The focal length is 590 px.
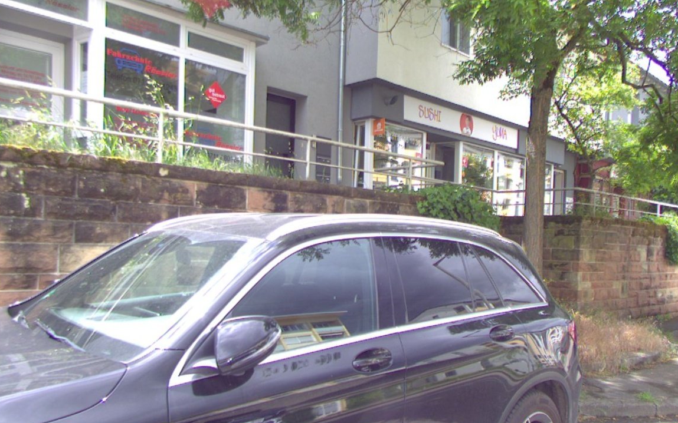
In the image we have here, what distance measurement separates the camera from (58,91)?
13.8 ft

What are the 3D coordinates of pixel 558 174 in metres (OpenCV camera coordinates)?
(7.20, -1.15, 19.74)

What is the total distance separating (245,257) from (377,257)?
651mm

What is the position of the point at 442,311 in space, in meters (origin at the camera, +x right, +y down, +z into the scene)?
(0.61, 0.58, 3.50)

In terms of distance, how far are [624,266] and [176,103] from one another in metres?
8.82

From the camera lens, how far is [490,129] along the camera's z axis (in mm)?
14989

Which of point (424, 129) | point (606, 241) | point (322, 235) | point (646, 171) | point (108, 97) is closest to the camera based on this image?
point (322, 235)

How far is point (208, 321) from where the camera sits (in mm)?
3618

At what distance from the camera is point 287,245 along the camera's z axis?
2.27 metres

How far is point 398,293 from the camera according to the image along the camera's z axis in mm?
2717

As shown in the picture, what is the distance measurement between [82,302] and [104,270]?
0.20m

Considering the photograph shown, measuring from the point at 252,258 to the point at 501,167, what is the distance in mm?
15467

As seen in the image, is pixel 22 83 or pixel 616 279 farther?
pixel 616 279

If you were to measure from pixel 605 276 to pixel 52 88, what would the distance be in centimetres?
905

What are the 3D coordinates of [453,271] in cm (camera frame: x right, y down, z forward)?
(61, 32, 317)

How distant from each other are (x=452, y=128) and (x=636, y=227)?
15.0 ft

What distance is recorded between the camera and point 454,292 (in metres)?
3.14

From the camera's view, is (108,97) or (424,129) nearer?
(108,97)

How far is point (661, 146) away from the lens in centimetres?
1092

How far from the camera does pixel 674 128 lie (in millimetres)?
9438

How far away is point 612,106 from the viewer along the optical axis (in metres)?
12.3

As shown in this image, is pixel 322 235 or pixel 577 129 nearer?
pixel 322 235

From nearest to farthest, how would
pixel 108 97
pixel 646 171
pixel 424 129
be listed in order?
1. pixel 108 97
2. pixel 646 171
3. pixel 424 129
